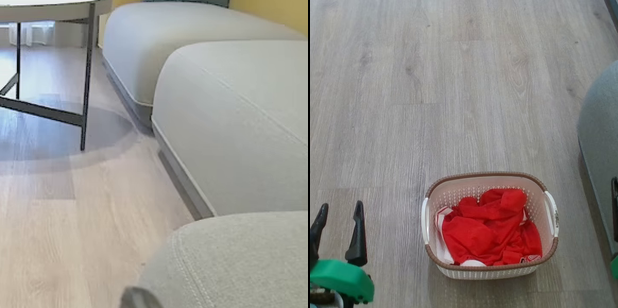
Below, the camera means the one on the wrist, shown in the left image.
Input: Now determine: the spot at pixel 273,114 or the spot at pixel 21,208, which is farther from the camera?
Output: The spot at pixel 21,208.
Input: Can you tell how far the spot at pixel 124,81 is from the camera (centimetres)?
Output: 220 cm.
Input: So how far away from us is the spot at pixel 288,20 in this picture (centimetres)?
Output: 236 cm.
Input: Let me check the distance from the spot at pixel 24,293 to the spot at pixel 273,114. (in centimetres)
Output: 55 cm.
Input: How far off is the spot at pixel 24,293 from whoever took this picture (centimetres)?
Output: 97 cm.
Input: Let me know the depth of the spot at pixel 280,244. (in centimetres)
Output: 53 cm.
Input: Is the spot at pixel 264,214 less than 100 cm away from where the picture was taken? Reply YES or NO.
Output: YES.
